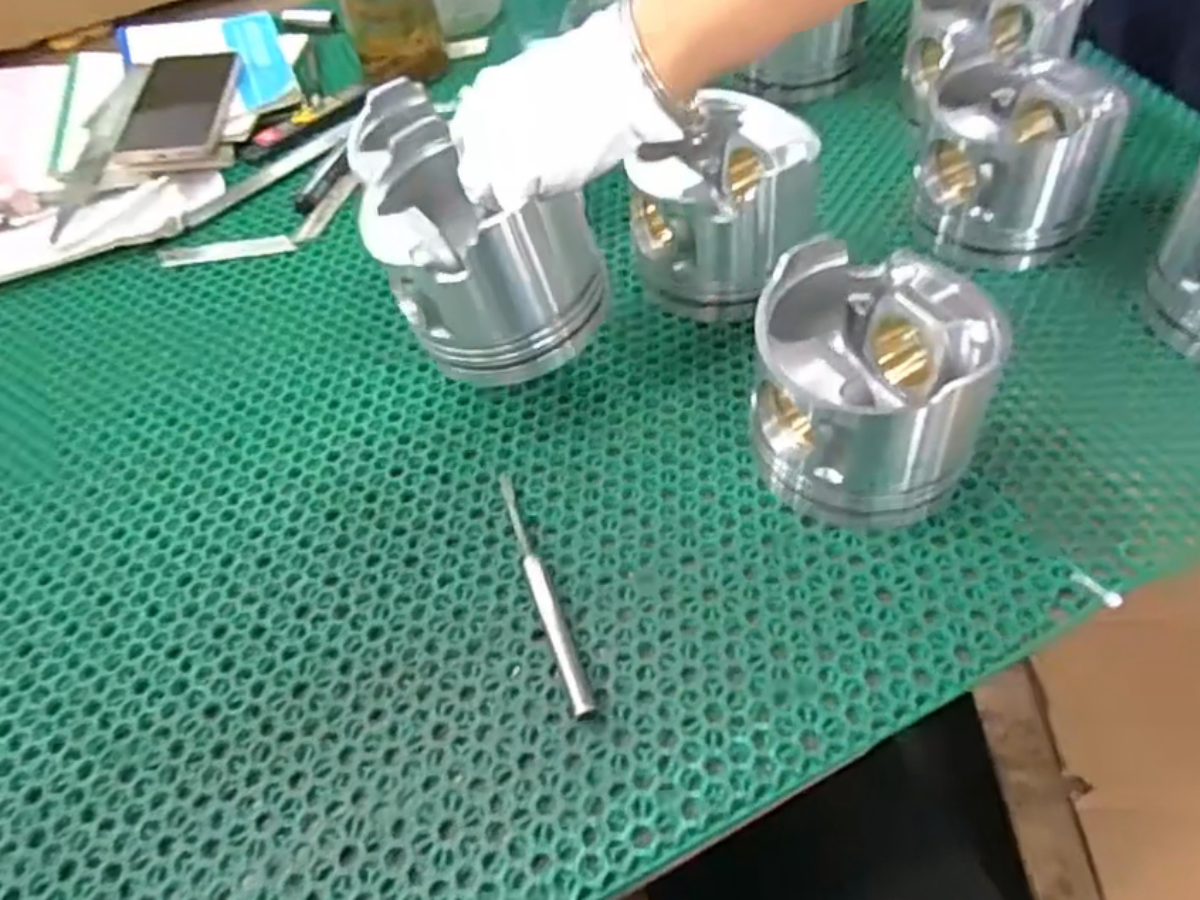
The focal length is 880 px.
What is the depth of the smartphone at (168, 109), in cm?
75.6
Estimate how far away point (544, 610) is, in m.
0.439
